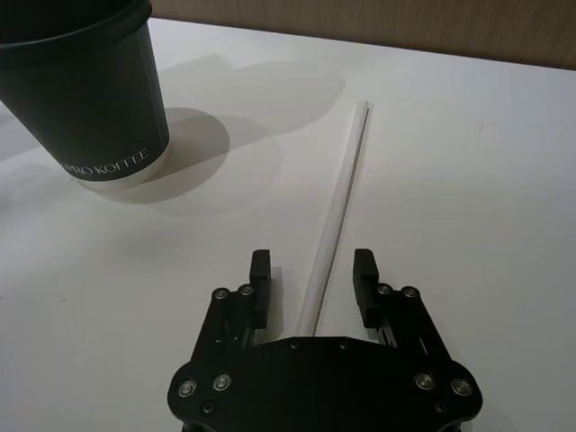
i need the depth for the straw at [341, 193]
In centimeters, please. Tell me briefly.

21.8cm from the camera.

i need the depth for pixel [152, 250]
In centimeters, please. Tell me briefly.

19.2cm from the camera.

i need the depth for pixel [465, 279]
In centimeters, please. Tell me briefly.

18.6cm from the camera.

